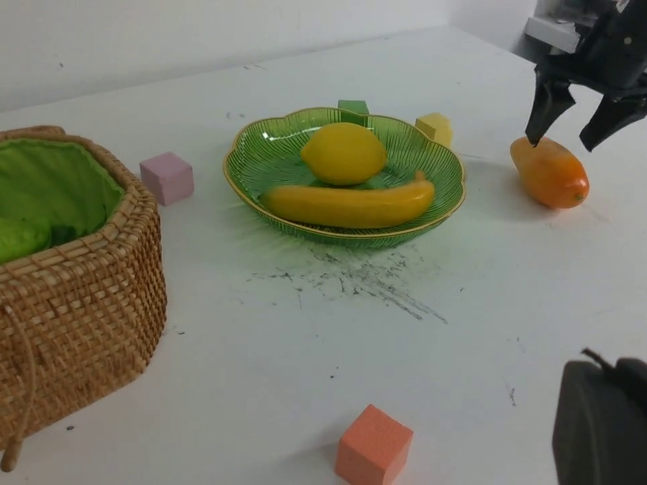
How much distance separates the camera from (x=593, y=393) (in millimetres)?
95

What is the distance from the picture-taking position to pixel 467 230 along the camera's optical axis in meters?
0.641

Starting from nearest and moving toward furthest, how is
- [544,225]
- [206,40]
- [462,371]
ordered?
1. [462,371]
2. [544,225]
3. [206,40]

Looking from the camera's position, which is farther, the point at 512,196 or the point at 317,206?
the point at 512,196

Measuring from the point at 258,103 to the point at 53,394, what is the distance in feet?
1.713

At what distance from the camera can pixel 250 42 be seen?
0.905 meters

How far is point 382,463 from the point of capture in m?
0.361

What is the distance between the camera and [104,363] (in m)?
0.417

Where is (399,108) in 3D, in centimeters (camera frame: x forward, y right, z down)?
(85.4, 10.8, -18.9)

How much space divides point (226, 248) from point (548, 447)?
329mm

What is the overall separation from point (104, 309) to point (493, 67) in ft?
2.721

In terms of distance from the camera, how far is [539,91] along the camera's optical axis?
1.984 feet

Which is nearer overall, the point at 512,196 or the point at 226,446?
the point at 226,446

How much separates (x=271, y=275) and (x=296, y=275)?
0.022 m

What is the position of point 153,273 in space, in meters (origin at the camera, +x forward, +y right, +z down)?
(0.433, -0.117, 0.021)

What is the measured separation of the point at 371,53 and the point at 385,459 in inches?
31.07

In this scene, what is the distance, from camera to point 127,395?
43.9 cm

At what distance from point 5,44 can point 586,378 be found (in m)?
0.780

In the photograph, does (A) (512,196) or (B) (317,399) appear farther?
(A) (512,196)

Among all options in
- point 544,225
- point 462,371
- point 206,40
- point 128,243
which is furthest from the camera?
point 206,40

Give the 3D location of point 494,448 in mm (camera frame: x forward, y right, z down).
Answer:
(432, 123, 150)

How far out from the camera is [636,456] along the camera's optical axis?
0.077 m

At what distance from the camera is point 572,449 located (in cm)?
10.4
